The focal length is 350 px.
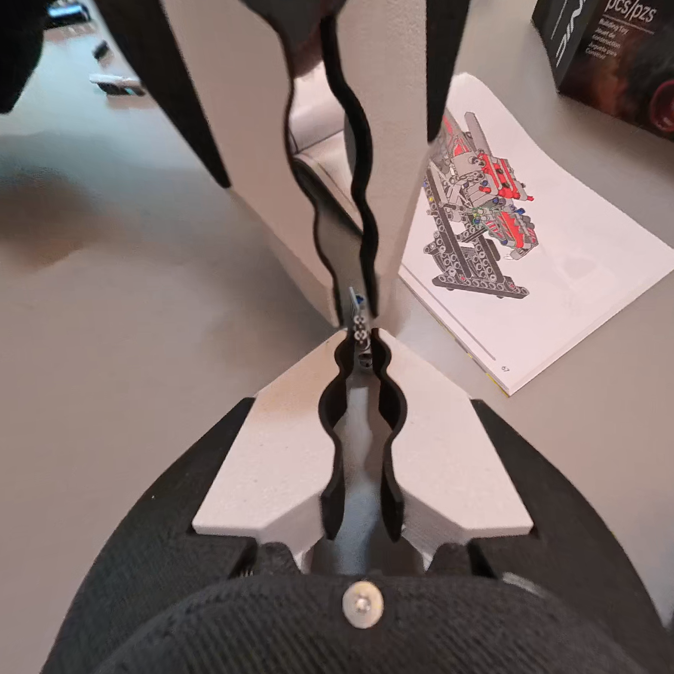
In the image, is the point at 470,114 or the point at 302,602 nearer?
the point at 302,602

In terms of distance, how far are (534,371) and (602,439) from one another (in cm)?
4.0

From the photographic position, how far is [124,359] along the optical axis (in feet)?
0.593

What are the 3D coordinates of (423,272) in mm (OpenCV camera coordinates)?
(47, -33, 186)

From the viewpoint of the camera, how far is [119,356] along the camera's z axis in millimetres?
182

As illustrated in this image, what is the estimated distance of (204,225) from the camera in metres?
0.215

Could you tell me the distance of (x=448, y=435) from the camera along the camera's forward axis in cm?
8.0

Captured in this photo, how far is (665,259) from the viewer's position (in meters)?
0.175

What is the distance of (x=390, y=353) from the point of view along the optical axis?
113 mm

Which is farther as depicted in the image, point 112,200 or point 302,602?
point 112,200

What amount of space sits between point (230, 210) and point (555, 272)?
18.7cm

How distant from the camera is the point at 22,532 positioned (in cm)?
14.9

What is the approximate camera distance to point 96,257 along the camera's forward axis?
21.2cm

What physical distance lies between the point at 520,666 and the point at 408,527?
0.031 m

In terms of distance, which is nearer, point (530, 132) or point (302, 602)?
point (302, 602)

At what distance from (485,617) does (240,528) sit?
43mm

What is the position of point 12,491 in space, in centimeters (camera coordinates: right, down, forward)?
(-14.0, 6.8, 15.7)

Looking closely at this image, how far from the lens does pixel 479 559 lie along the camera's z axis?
5.5 centimetres

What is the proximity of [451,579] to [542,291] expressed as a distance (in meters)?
0.166

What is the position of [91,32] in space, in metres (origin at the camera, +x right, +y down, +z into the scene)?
(-0.195, -0.242, 0.316)

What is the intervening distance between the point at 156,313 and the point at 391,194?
0.139 metres
